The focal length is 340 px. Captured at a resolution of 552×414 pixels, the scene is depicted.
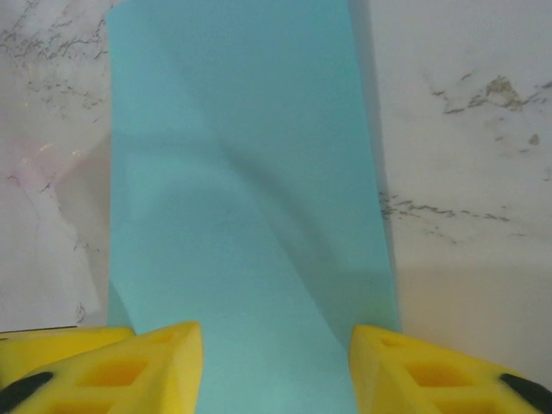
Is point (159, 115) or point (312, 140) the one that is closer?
point (312, 140)

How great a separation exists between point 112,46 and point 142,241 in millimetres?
82

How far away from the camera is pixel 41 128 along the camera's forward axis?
0.588 feet

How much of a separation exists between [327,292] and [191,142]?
6.9 centimetres

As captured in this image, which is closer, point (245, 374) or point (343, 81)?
point (343, 81)

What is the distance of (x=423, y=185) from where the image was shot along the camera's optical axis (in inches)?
3.17

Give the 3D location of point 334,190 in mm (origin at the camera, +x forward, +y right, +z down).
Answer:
(93, 16, -5)

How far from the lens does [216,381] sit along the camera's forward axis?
0.410ft

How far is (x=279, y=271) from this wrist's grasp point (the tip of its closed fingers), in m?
0.021

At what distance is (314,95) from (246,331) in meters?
0.079

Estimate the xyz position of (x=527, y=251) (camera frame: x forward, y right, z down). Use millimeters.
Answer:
(71, 53, 9)

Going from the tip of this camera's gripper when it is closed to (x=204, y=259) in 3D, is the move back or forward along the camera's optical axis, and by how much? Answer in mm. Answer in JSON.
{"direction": "forward", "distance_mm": 29}

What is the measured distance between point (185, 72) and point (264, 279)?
0.252ft

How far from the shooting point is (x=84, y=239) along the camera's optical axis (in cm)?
16.8

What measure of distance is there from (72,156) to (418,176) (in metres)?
0.159

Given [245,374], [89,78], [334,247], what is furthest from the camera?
[89,78]

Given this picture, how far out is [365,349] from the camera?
81 millimetres

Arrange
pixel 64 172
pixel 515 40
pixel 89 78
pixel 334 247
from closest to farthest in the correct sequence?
1. pixel 515 40
2. pixel 334 247
3. pixel 89 78
4. pixel 64 172

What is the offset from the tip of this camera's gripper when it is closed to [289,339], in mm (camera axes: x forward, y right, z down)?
(12, 4, 4)

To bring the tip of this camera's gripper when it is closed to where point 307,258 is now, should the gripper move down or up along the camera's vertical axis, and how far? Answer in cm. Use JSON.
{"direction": "up", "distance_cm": 2.2}

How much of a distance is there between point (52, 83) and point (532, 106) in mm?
197

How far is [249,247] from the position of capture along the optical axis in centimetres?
11.1

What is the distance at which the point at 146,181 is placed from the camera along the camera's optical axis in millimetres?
136

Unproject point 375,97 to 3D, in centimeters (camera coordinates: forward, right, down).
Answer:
(8.5, 2.5, -2.8)

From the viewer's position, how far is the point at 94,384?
0.067 meters

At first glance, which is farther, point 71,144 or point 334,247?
point 71,144

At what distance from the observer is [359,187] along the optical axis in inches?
3.50
